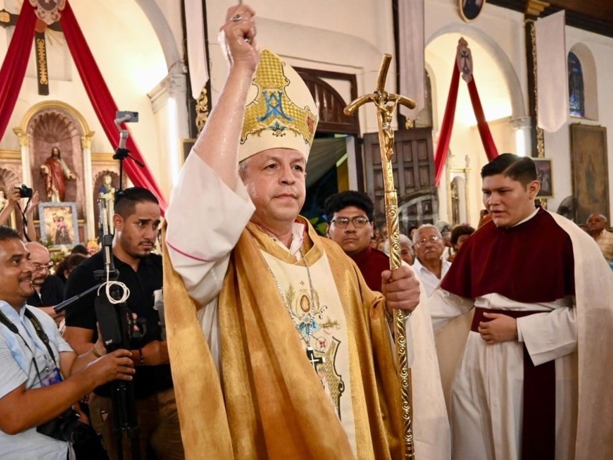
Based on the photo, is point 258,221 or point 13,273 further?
point 13,273

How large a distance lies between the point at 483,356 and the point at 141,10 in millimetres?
7445

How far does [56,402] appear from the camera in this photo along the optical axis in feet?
6.34

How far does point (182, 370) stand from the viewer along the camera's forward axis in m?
1.35

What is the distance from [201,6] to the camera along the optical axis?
7612mm

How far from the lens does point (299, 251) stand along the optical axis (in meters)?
1.77

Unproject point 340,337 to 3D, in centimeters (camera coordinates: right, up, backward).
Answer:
(11, -34, -170)

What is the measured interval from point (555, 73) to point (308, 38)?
5641mm

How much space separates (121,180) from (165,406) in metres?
1.14

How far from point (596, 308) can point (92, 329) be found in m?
2.46

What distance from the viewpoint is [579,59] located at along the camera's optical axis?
1378 cm

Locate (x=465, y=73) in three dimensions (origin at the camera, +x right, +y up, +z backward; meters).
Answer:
(3.26, 3.20, -10.89)

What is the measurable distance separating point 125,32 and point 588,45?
36.6 feet

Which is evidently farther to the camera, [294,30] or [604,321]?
[294,30]

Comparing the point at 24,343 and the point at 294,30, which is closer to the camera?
the point at 24,343

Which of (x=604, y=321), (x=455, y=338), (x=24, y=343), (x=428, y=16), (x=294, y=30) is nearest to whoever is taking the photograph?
(x=24, y=343)

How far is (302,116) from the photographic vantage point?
1.76 m

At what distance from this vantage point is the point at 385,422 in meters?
1.84

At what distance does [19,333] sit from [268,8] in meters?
7.39

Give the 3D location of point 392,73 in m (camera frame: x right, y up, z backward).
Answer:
(1.54, 2.82, -9.57)

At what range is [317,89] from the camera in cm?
901

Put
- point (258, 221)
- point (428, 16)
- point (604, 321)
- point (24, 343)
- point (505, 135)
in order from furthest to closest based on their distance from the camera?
point (505, 135) → point (428, 16) → point (604, 321) → point (24, 343) → point (258, 221)

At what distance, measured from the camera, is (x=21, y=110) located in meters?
9.40
